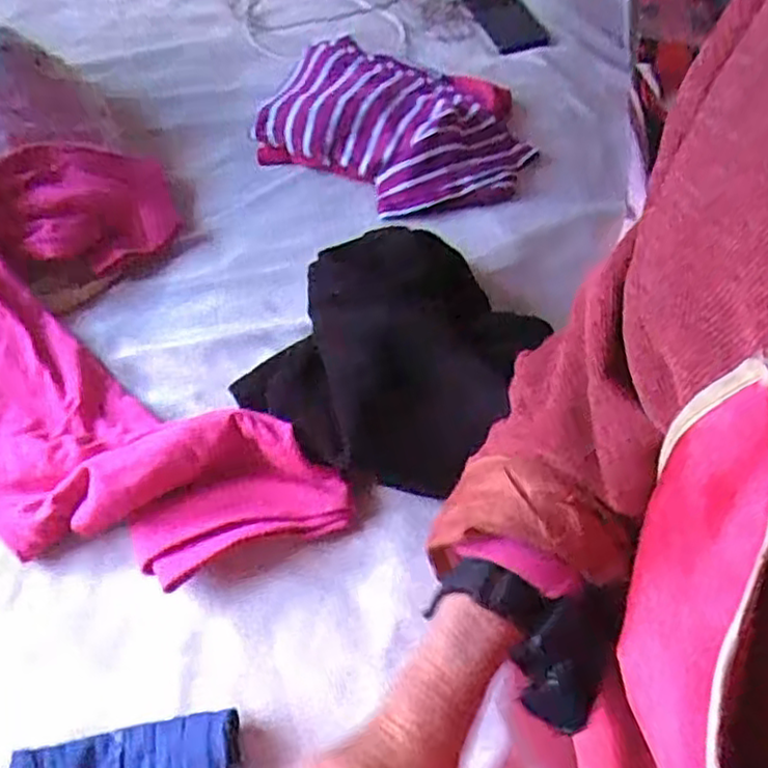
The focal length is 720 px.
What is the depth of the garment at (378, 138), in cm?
87.0
